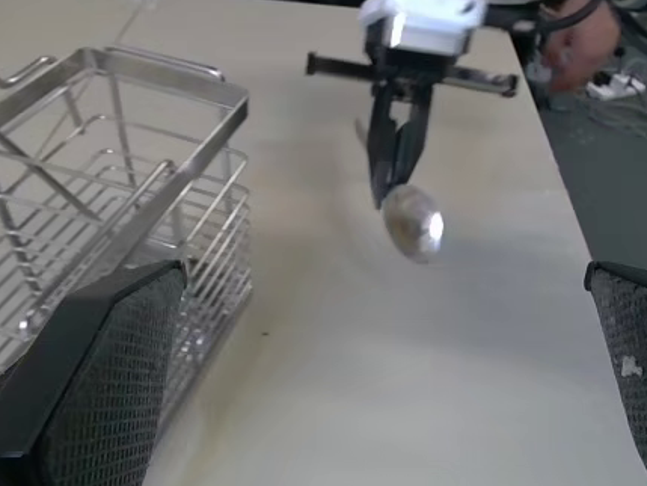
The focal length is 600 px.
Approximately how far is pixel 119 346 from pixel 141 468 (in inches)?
0.74

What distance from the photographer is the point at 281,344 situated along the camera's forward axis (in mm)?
319

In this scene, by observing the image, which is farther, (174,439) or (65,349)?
(174,439)

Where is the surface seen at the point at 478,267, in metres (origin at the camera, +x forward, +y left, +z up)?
(0.373, -0.097, -0.016)

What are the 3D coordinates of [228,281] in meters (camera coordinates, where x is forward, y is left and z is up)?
(0.319, 0.051, -0.021)

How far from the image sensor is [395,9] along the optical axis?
0.296m

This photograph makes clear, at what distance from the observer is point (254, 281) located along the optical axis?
35.0 cm

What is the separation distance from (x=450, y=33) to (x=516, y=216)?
0.162 m

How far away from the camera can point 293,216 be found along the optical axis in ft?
1.285

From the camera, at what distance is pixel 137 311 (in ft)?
0.272

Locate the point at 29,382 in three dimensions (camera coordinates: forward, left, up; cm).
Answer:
(6.4, 3.1, -1.5)

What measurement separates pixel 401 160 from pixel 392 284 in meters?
0.074

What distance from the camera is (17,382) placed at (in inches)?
2.52

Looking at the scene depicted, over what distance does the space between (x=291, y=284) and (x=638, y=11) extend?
0.889 feet

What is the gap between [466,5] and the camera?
294 mm

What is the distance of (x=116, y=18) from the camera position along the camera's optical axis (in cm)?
59.0

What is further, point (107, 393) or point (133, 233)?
point (133, 233)

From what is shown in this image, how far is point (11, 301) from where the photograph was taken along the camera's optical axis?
1.029 feet

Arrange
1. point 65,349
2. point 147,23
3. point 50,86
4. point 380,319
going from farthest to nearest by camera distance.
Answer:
point 147,23
point 380,319
point 50,86
point 65,349

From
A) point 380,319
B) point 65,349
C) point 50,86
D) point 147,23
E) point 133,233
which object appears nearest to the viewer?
point 65,349

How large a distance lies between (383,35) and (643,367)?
256mm

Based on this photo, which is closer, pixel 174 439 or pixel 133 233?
pixel 133 233

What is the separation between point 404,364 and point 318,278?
0.075 meters
